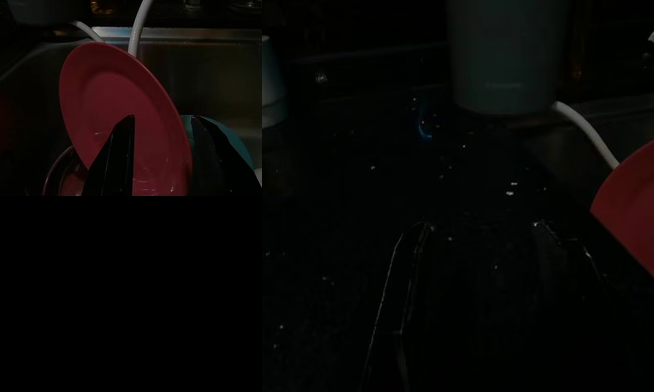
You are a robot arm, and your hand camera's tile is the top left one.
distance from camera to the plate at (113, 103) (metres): 0.255
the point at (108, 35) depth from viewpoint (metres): 0.379
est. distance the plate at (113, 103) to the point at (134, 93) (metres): 0.045
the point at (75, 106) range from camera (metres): 0.326
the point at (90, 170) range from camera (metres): 0.078
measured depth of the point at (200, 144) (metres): 0.095
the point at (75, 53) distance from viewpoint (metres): 0.256
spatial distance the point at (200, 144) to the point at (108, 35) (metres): 0.319
